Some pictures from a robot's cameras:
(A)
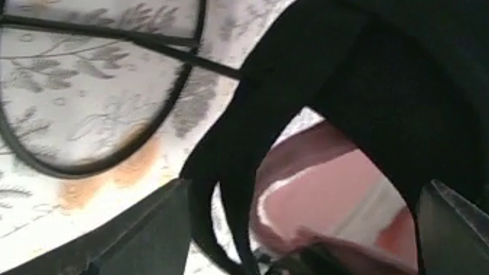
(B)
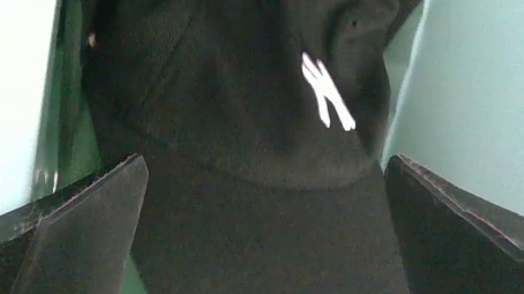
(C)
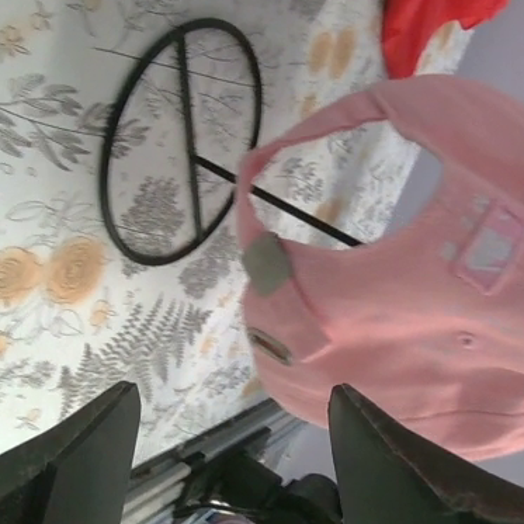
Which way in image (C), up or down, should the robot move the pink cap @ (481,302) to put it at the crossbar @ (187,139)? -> up
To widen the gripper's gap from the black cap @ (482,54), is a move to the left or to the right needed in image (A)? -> left
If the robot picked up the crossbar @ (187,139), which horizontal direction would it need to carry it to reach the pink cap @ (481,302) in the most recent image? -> right
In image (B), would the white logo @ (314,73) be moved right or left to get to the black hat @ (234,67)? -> left
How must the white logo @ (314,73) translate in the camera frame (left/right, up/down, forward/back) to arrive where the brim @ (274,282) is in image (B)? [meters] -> left by 0.016, down by 0.078, back by 0.017
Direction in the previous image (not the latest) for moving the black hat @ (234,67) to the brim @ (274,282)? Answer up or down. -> down
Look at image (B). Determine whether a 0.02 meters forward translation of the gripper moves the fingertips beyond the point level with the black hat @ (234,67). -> no
